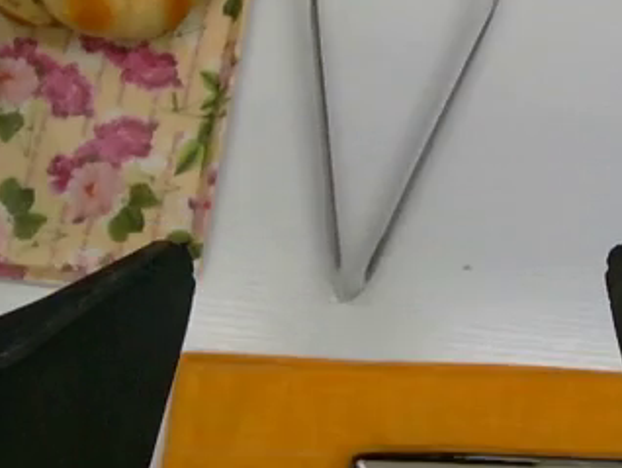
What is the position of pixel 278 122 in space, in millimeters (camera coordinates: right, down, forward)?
(-19, -70, 483)

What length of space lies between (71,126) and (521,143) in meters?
0.28

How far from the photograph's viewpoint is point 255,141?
18.86 inches

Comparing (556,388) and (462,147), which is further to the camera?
(462,147)

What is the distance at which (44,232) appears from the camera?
17.95 inches

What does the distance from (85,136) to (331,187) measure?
147mm

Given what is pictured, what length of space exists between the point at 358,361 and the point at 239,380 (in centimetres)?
6.8

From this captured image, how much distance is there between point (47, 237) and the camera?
1.494ft

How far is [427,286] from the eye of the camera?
1.531 ft

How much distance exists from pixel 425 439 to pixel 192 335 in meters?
0.14

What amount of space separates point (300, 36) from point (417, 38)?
7.8 centimetres

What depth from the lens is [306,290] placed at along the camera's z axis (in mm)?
462

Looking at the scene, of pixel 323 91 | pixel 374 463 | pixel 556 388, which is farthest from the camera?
pixel 323 91

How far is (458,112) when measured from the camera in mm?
493

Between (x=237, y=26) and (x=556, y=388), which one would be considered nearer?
(x=556, y=388)

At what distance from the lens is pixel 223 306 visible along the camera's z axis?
457mm

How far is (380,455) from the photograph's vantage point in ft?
1.41

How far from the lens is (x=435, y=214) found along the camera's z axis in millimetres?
477

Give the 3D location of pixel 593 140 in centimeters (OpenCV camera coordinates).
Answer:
(19.1, -6.3, 49.5)

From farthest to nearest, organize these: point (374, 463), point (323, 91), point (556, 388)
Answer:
point (323, 91)
point (556, 388)
point (374, 463)

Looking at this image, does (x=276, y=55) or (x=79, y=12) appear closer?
(x=79, y=12)

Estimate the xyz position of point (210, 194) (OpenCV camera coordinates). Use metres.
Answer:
(-0.057, -0.023, 0.460)

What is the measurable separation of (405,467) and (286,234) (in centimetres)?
15.0
